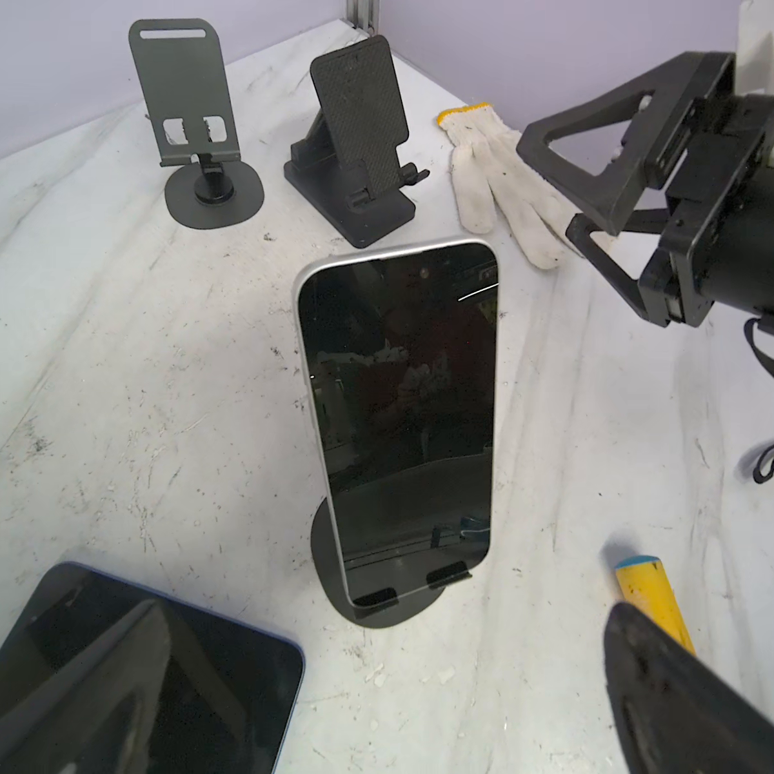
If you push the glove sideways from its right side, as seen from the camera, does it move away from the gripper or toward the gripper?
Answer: Toward the gripper
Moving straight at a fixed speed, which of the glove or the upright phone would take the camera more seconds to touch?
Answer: The glove
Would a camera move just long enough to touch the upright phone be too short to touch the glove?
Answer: Yes
